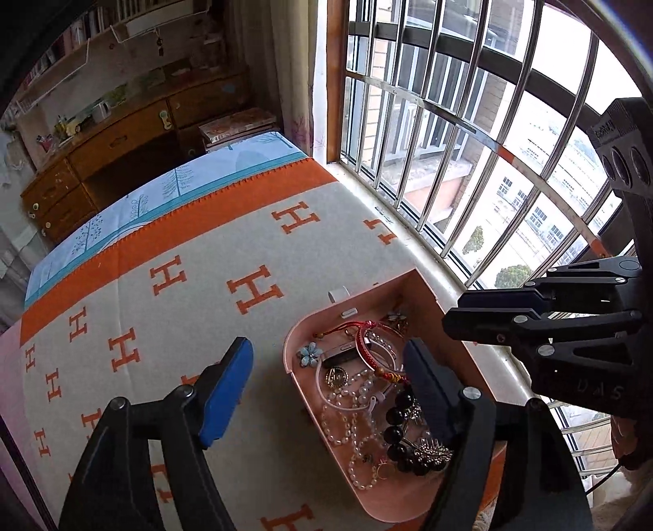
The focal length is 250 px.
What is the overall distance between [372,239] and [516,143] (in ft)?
1.319

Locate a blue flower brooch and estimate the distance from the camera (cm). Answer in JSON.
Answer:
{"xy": [308, 353], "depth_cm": 20.0}

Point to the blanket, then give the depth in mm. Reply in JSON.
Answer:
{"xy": [183, 261], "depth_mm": 269}

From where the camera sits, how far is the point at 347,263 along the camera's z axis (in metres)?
0.270

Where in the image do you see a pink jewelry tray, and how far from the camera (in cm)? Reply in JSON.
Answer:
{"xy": [294, 333], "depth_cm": 17.9}

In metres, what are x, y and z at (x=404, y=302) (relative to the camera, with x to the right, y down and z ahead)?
(0.077, 0.024, 0.236)

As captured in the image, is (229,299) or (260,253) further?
(260,253)

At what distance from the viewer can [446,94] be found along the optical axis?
0.429 metres

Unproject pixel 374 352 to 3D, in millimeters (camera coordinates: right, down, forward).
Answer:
(44, 67, 213)

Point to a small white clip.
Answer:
(338, 293)

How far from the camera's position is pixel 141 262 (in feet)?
0.878

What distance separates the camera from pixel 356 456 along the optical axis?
164mm

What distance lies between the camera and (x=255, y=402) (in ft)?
0.630

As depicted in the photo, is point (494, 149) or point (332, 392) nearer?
point (332, 392)

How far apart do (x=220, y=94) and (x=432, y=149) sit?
2.706 feet

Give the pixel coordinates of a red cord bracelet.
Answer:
(365,347)

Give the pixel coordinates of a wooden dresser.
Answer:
[122,138]

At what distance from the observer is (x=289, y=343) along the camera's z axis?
177mm

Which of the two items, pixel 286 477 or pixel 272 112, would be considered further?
pixel 272 112

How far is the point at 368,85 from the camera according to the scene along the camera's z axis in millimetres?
617

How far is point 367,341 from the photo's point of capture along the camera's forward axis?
0.651 ft

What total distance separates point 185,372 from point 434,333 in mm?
235

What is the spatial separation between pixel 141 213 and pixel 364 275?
1.194 ft
